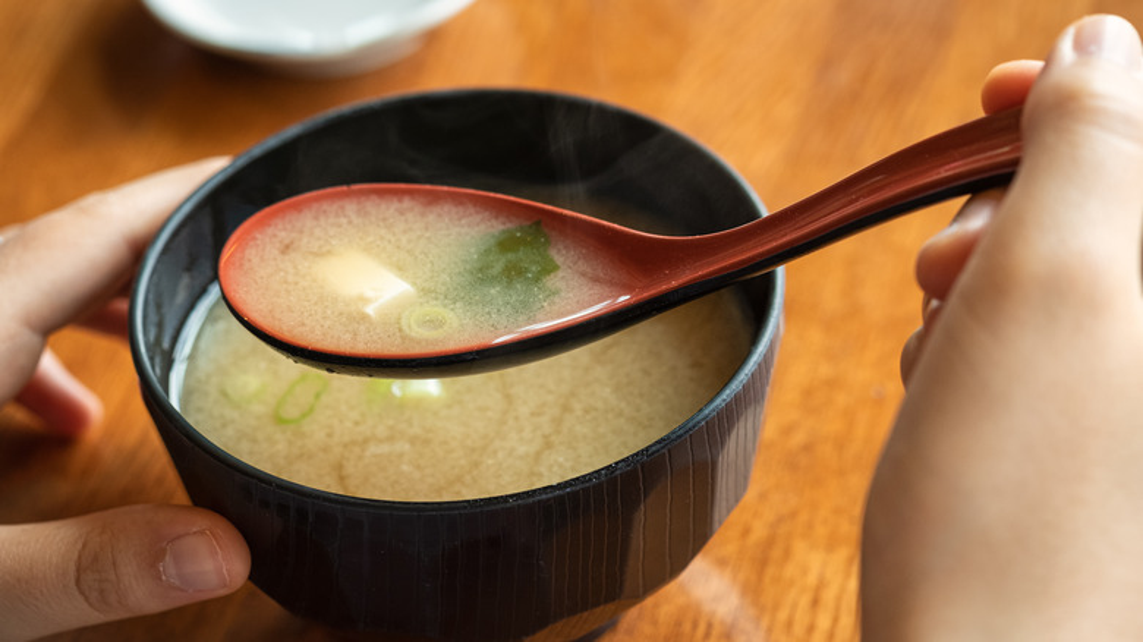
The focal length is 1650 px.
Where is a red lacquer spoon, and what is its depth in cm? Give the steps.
Position in the image: (635, 251)
Edge pixels: (248, 327), (1010, 175)
Apparent size = √((1010 − 248)² + (327 − 175)²) = 777 px
Physical size ≈ 13.1 cm
Depth = focal length × physical size / apparent size = 1650 × 13.1 / 777 = 27.8 cm
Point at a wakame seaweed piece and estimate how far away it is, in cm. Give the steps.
Position in the image: (512, 270)
Edge pixels: (482, 307), (542, 227)
Apparent size = √((542 − 482)² + (307 − 227)²) = 100 px
Physical size ≈ 1.8 cm
Depth = focal length × physical size / apparent size = 1650 × 1.8 / 100 = 29.7 cm
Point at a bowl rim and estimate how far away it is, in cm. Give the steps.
Position in the image: (446, 506)
Edge pixels: (129, 312), (775, 339)
Apparent size = √((775 − 129)² + (339 − 312)²) = 647 px
Physical size ≈ 10.6 cm
Depth = focal length × physical size / apparent size = 1650 × 10.6 / 647 = 27.0 cm
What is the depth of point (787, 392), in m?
0.357
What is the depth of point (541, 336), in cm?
27.9
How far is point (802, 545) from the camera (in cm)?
32.8
